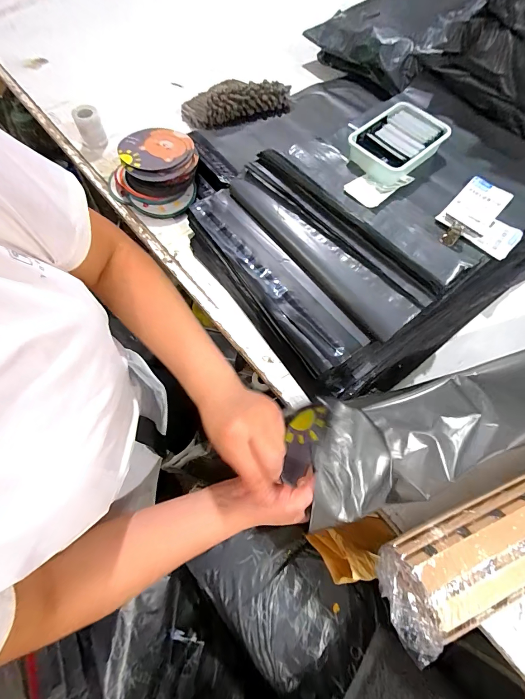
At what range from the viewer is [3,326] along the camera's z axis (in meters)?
0.219

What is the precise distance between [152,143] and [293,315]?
44.0 centimetres

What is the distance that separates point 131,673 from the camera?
0.802m

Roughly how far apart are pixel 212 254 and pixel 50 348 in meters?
0.403

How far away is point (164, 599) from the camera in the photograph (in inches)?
34.10

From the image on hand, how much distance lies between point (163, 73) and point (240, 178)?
0.751 m

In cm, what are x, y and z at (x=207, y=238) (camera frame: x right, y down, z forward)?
(-9.9, -20.0, 60.0)

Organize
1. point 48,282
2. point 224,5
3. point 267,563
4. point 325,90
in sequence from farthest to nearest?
point 224,5
point 325,90
point 267,563
point 48,282

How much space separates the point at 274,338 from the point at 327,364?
100 millimetres

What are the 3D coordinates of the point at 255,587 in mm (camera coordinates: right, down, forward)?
(-15, 505, 707)

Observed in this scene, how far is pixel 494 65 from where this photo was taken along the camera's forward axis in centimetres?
62.8

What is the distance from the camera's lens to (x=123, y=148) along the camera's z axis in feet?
2.058

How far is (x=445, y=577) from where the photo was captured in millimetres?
363

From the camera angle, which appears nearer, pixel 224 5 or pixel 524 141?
pixel 524 141

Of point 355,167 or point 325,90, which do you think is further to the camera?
point 325,90

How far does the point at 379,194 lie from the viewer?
610mm

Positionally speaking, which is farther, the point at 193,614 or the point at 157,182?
the point at 193,614

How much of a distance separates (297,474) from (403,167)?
562 mm

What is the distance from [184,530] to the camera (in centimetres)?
35.1

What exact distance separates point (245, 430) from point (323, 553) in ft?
1.689

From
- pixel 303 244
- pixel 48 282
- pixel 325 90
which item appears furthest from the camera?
pixel 325 90

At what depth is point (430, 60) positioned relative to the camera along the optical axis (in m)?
0.697

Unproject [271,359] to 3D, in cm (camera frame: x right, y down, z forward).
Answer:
(1.5, 1.6, 54.8)
